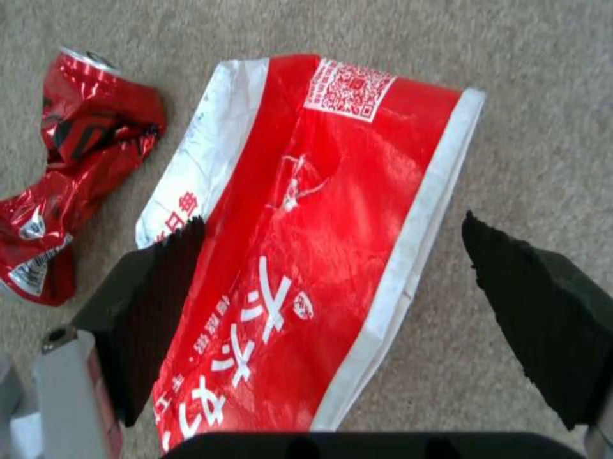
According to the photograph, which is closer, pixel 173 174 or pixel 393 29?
pixel 173 174

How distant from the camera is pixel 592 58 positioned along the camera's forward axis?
15.0 centimetres

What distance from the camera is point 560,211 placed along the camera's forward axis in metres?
0.147

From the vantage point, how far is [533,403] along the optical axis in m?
0.143

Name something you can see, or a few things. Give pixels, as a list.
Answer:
- red-white snack wrapper (306, 254)

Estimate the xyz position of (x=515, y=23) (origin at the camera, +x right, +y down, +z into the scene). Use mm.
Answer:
(108, -81, 160)

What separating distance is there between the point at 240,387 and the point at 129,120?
150 mm

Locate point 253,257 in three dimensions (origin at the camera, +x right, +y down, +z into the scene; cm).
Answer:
(-2.2, 0.8, 13.0)

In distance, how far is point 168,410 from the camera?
0.127 m

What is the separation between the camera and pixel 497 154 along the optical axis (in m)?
0.158

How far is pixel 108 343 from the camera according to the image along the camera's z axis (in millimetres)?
71

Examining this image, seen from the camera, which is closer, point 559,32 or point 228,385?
point 228,385

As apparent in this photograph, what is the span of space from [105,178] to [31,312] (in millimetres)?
95

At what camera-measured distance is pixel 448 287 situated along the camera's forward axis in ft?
0.515

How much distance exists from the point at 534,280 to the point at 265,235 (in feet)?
0.303

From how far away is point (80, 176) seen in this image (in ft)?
0.611

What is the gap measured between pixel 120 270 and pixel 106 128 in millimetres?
134

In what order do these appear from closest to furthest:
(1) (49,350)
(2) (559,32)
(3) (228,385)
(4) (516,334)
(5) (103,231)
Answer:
(1) (49,350) → (4) (516,334) → (3) (228,385) → (2) (559,32) → (5) (103,231)
